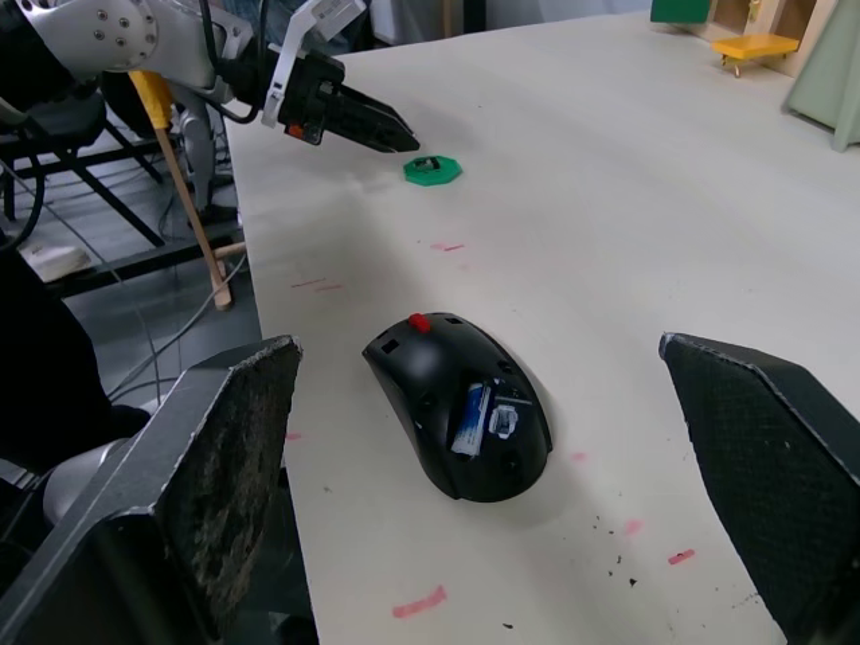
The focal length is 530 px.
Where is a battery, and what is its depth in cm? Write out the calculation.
Location: (472, 411)
Edges: (464, 454), (479, 383)
Apparent span = √((479 - 464)² + (454 - 383)²) = 73 px
True span ≈ 3.2 cm
Depth = focal length · true span / apparent span = 530 · 3.2 / 73 = 23.2 cm
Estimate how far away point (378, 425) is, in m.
0.253
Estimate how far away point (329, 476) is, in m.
0.232
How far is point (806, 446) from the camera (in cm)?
6.4
